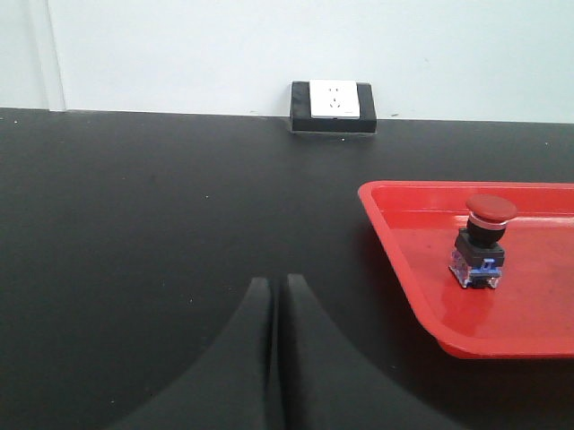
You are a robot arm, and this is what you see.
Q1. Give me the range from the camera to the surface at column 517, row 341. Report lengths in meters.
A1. 0.291

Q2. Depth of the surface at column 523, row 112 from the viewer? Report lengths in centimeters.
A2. 86.1

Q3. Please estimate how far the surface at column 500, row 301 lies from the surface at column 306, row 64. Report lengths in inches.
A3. 22.1

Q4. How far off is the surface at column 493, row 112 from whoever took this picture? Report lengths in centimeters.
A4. 85.9

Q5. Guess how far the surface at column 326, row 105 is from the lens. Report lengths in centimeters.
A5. 77.3

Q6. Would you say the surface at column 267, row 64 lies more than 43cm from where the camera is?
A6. Yes.

